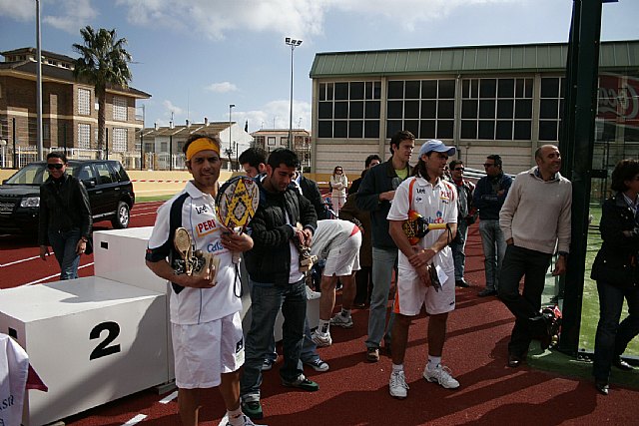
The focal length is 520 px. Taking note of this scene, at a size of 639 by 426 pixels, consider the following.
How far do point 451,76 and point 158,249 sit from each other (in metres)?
39.7

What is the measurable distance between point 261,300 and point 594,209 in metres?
3.86

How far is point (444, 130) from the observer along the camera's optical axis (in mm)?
39719

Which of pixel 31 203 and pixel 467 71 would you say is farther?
pixel 467 71

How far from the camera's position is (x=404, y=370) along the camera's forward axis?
486 cm

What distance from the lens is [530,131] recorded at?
37875mm

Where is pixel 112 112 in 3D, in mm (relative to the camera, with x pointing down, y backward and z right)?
(-9873, -50812, -20284)

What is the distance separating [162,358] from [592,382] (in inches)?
148

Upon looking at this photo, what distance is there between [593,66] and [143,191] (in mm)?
26919

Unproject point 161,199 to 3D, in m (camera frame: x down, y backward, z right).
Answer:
(-0.71, -26.45, -8.07)

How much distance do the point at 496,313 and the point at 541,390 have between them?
233 centimetres

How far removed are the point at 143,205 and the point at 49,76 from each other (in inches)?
1125

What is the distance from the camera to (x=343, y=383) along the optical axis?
4527 mm

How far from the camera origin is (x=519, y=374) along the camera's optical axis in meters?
4.81

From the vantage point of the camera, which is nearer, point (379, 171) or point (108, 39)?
point (379, 171)

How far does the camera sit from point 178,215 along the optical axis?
297 cm

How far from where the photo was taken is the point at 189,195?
120 inches

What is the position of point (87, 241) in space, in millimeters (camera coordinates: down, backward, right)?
(348, -6238, -2790)

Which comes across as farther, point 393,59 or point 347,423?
point 393,59

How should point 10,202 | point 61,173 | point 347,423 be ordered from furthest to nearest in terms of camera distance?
point 10,202
point 61,173
point 347,423

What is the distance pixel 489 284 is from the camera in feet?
25.7

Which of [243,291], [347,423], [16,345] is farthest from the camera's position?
[243,291]

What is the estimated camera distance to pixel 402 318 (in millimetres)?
4297
